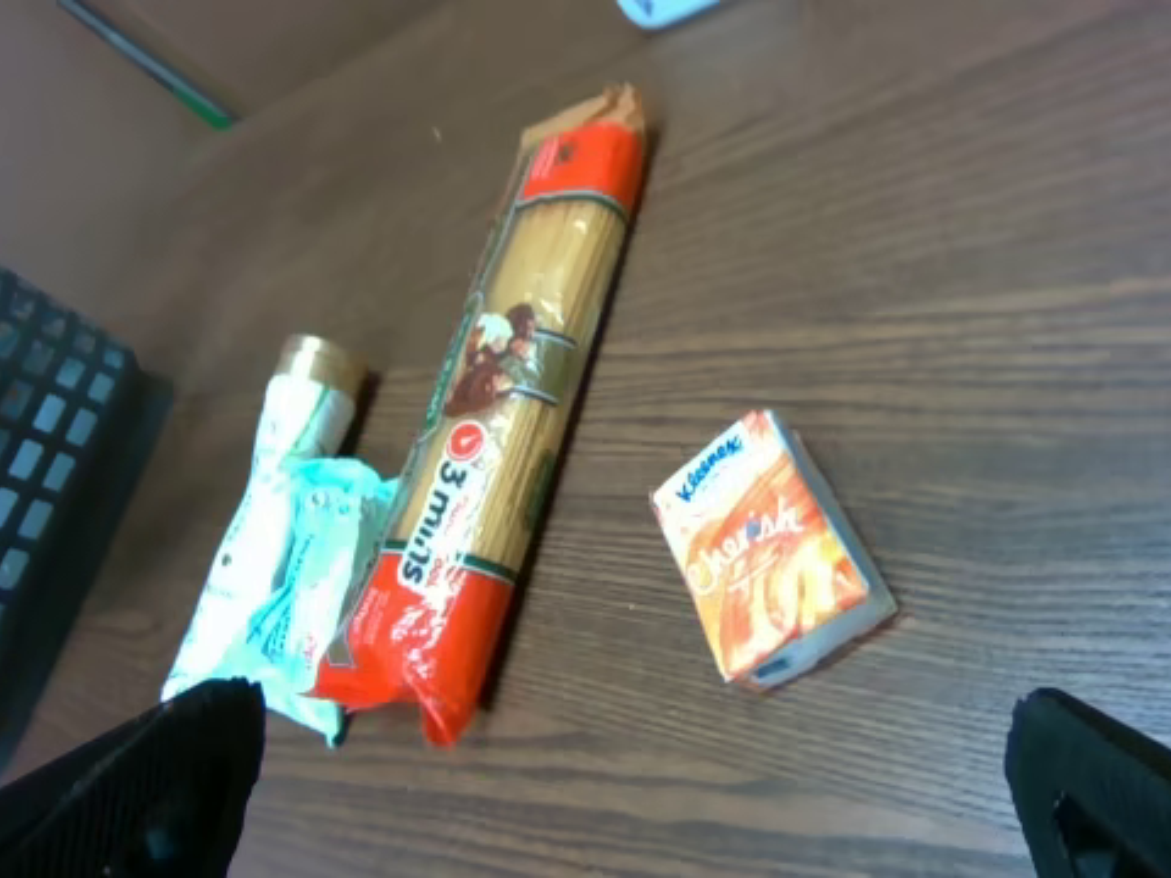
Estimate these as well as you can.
Operator: Would you say the orange-edged packet at pixel [784, 586] is wider than 7 cm?
A: Yes B: No
Robot: B
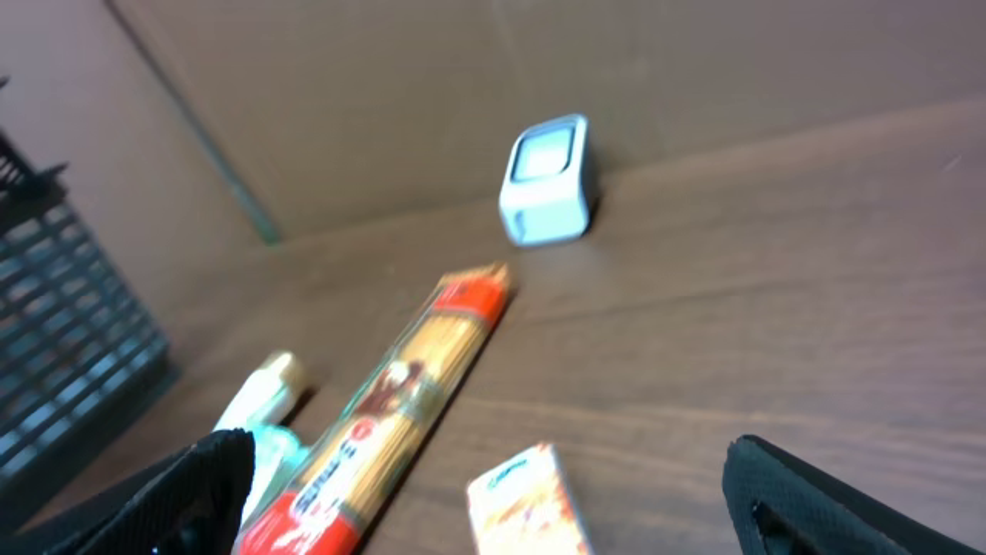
Operator: Would you say the white rounded scanner is wider than 5 cm?
A: No B: Yes
Robot: B
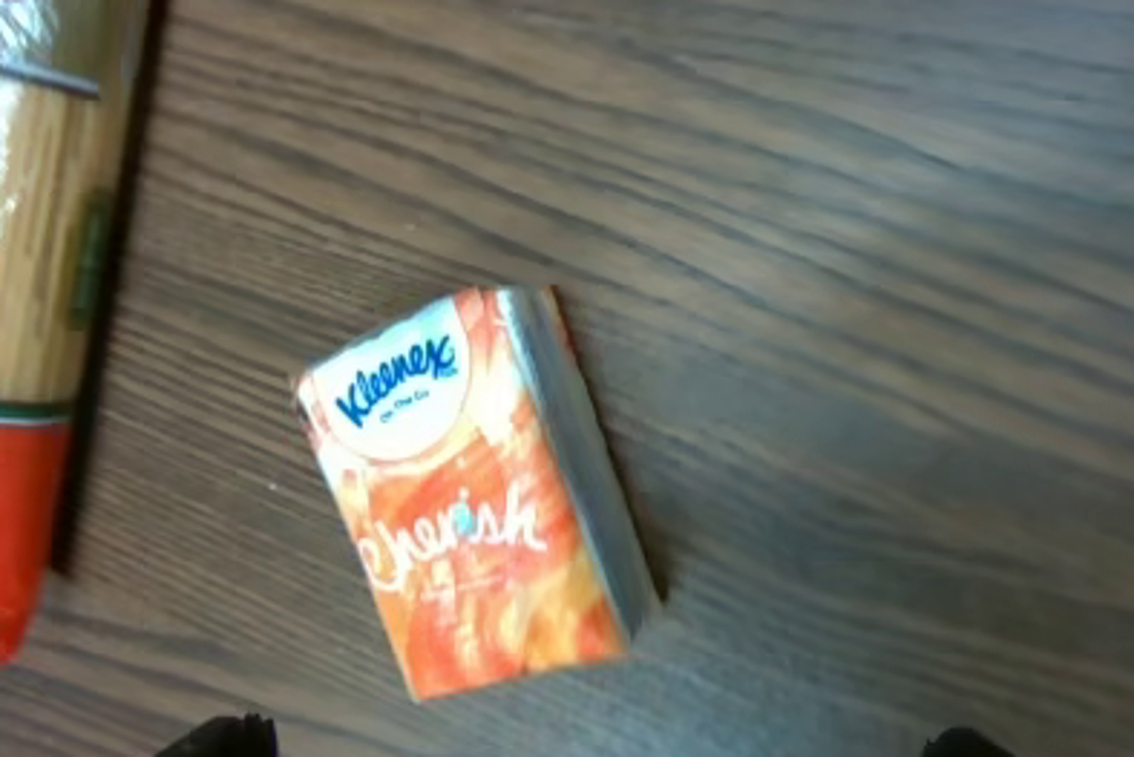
Operator: Would you say the crinkly orange-and-white plastic packet at pixel [447, 407] is wider than 2 cm?
A: Yes B: No
Robot: A
